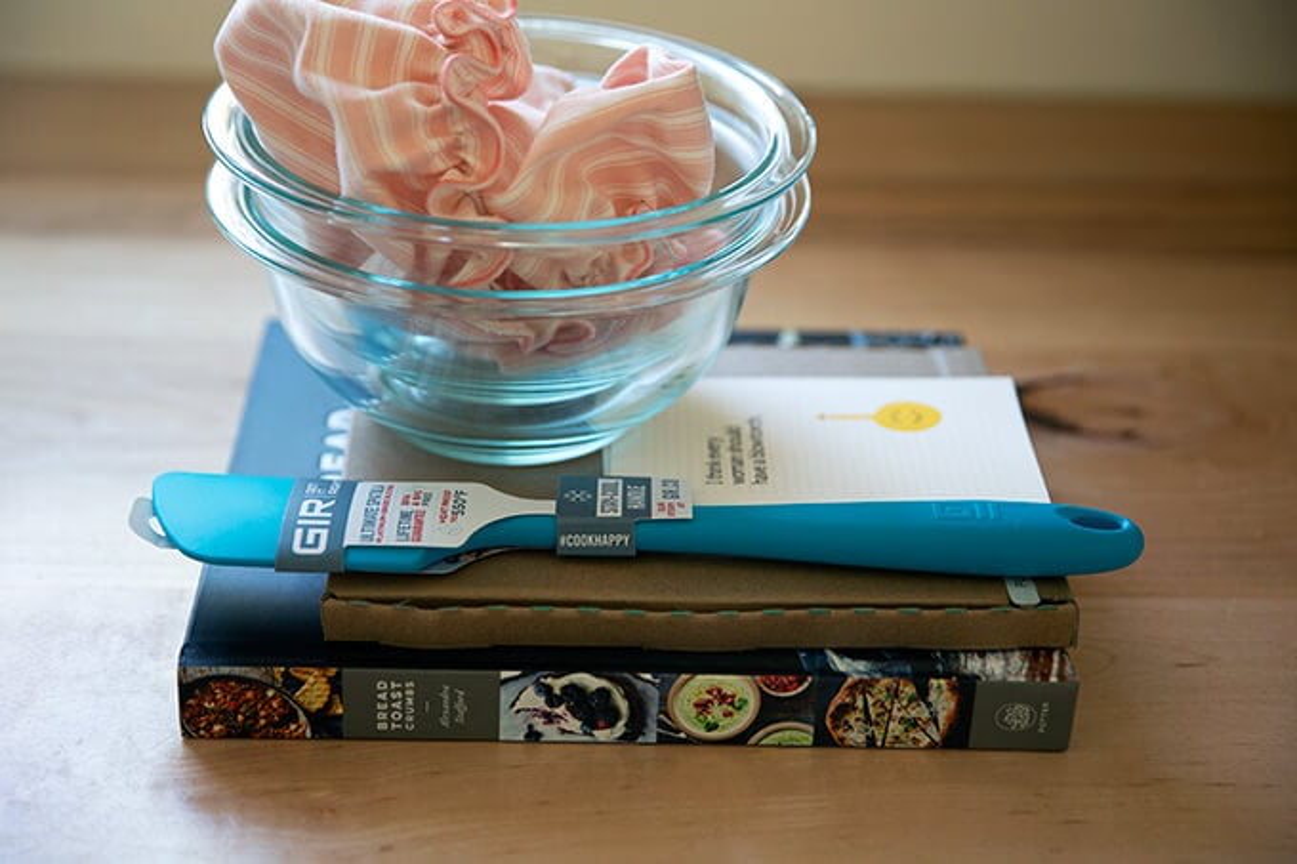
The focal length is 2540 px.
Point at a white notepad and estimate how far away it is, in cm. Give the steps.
Position in the image: (838, 441)
Edges: (609, 449), (1029, 441)
Size in the image = sqrt((1029 - 609)**2 + (449 - 441)**2) = 420 px
Real size ~ 13.0 cm
Depth = focal length * real size / size in the image = 2540 * 13.0 / 420 = 78.6 cm
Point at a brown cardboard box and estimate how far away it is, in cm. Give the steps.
Position in the image: (672, 576)
Edges: (334, 576), (1067, 582)
Size in the image = sqrt((1067 - 334)**2 + (582 - 576)**2) = 733 px
Real size ~ 20.7 cm
Depth = focal length * real size / size in the image = 2540 * 20.7 / 733 = 71.7 cm
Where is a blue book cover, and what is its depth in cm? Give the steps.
Position in the image: (559, 691)
Edges: (201, 599), (1070, 729)
Size in the image = sqrt((1070 - 201)**2 + (729 - 599)**2) = 879 px
Real size ~ 24.7 cm
Depth = focal length * real size / size in the image = 2540 * 24.7 / 879 = 71.4 cm
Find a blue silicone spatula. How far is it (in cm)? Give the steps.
Position in the image: (714, 527)
Edges: (134, 519), (1141, 542)
Size in the image = sqrt((1141 - 134)**2 + (542 - 519)**2) = 1007 px
Real size ~ 28.8 cm
Depth = focal length * real size / size in the image = 2540 * 28.8 / 1007 = 72.6 cm
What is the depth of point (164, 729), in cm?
71.8
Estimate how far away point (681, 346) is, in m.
0.771
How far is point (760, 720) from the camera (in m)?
0.718
